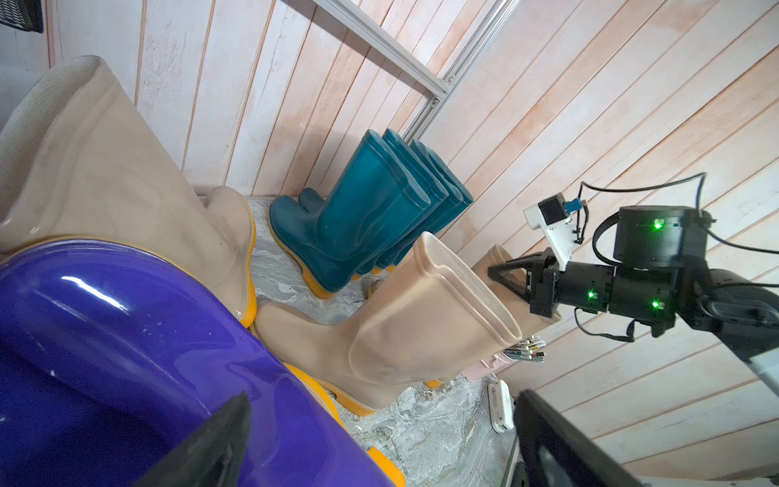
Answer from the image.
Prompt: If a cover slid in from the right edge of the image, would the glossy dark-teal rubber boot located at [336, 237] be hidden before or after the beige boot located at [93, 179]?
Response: before

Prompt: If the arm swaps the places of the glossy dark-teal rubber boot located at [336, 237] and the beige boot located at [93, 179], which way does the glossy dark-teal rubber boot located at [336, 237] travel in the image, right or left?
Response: left

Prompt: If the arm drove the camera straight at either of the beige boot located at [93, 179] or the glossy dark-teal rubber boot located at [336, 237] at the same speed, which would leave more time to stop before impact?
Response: the glossy dark-teal rubber boot

